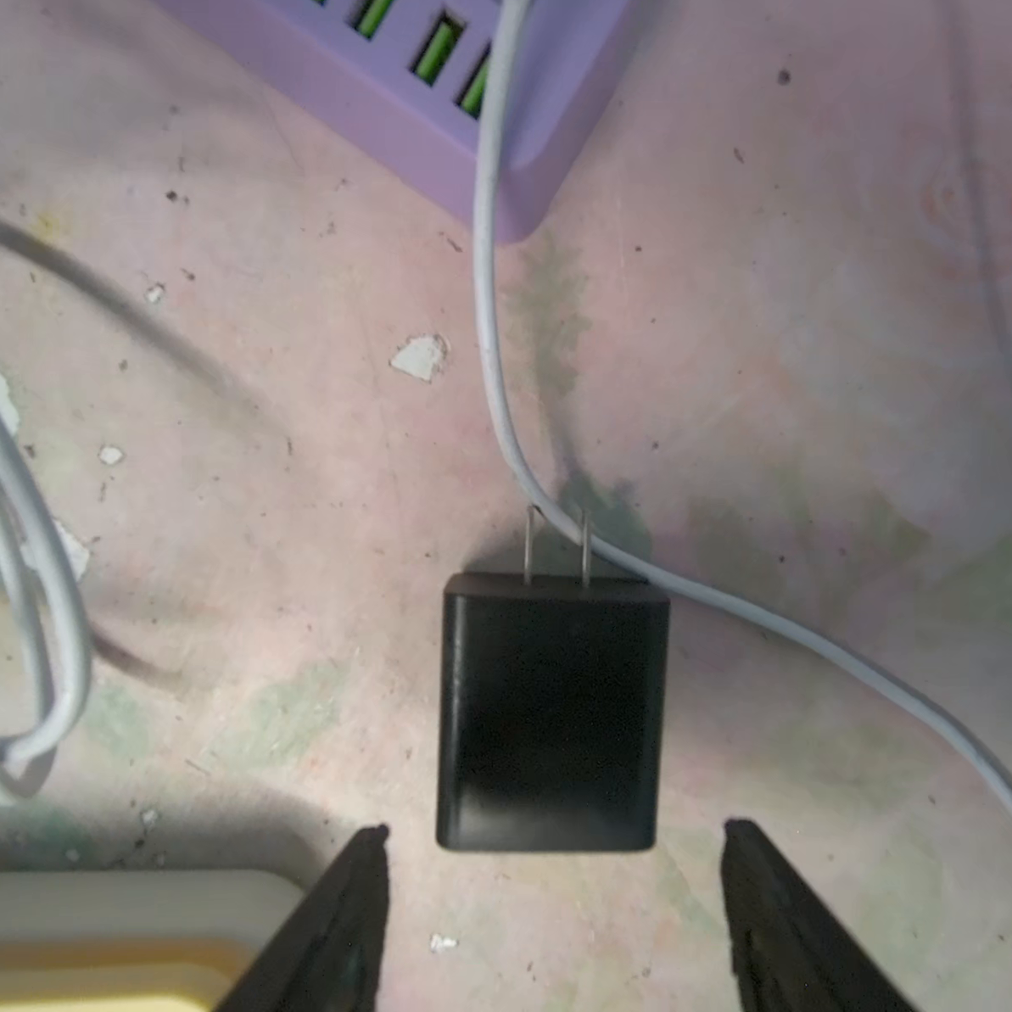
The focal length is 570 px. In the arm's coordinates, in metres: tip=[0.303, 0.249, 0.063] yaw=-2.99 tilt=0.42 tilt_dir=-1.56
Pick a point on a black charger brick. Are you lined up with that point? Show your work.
Black charger brick: at (554, 649)
Going straight down, the gripper lands at: (537, 780)
Offset right in the picture: about 0.003 m
Offset up in the picture: about 0.026 m
Picture right, in the arm's axes = (cos(yaw), sin(yaw)) = (cos(-2.99), sin(-2.99)) = (-0.989, -0.151)
Picture up, in the arm's axes = (-sin(yaw), cos(yaw)) = (0.151, -0.989)
Move = offset right * picture right + offset up * picture up = 0.003 * (-0.989, -0.151) + 0.026 * (0.151, -0.989) = (0.001, -0.026) m
New position = tip + move = (0.303, 0.249) + (0.001, -0.026) = (0.304, 0.223) m
Length of the move = sqrt(0.001^2 + (-0.026)^2) = 0.026 m
Lined up (within 0.02 m)? 0.026 >= 0.02, so no
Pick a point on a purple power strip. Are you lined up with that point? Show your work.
Purple power strip: at (293, 38)
Going straight down, the gripper lands at: (537, 780)
Offset right in the picture: about -0.047 m
Offset up in the picture: about 0.132 m
Picture right, in the arm's axes = (cos(yaw), sin(yaw)) = (cos(-2.99), sin(-2.99)) = (-0.989, -0.151)
Picture up, in the arm's axes = (-sin(yaw), cos(yaw)) = (0.151, -0.989)
Move = offset right * picture right + offset up * picture up = -0.047 * (-0.989, -0.151) + 0.132 * (0.151, -0.989) = (0.066, -0.123) m
New position = tip + move = (0.303, 0.249) + (0.066, -0.123) = (0.369, 0.126) m
Length of the move = sqrt(0.066^2 + (-0.123)^2) = 0.140 m
Lined up (within 0.02 m)? 0.140 >= 0.02, so no
